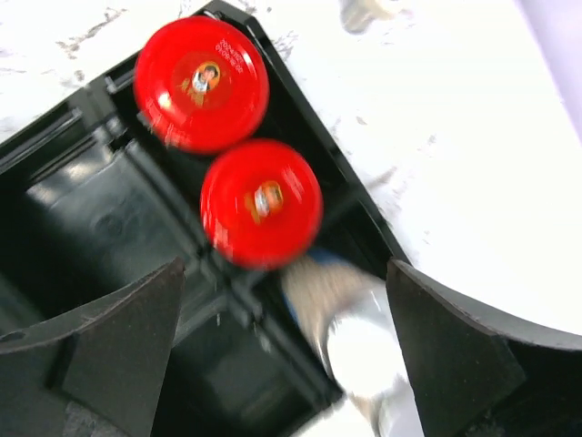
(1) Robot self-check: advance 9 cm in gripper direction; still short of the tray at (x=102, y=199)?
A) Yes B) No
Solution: A
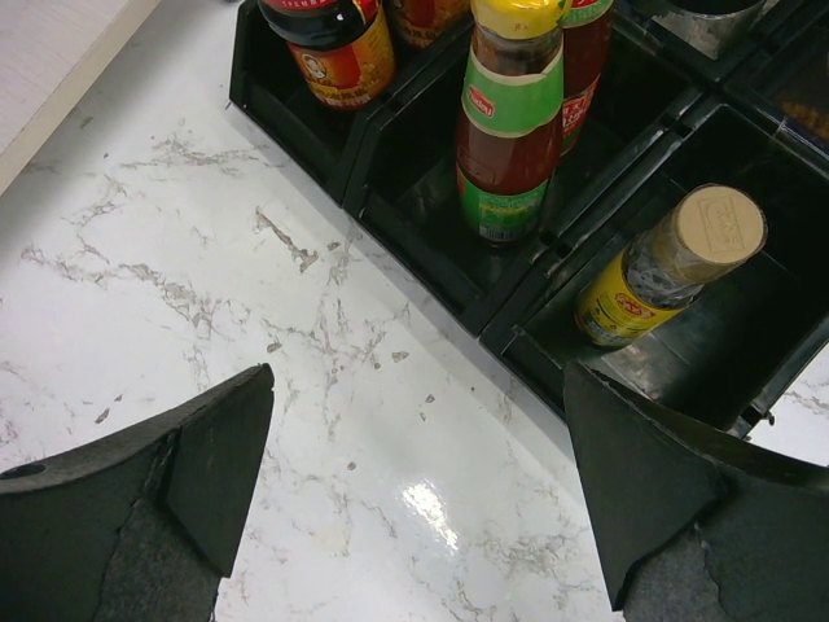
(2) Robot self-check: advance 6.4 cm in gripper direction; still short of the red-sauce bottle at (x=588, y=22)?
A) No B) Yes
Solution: B
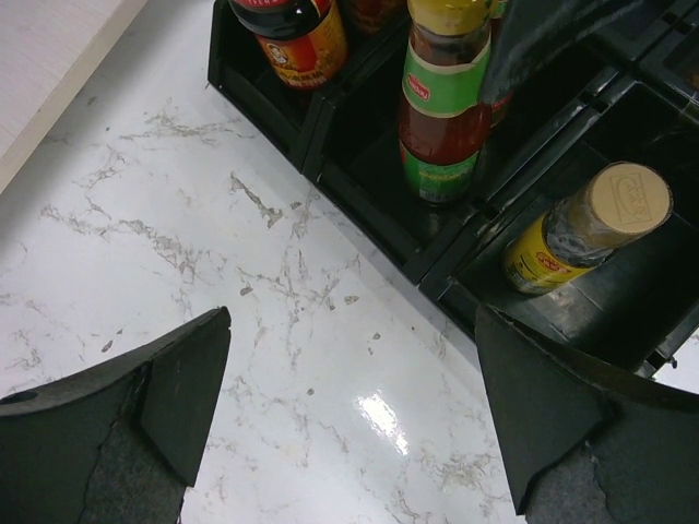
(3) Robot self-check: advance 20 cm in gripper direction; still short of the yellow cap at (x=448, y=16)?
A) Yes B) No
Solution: B
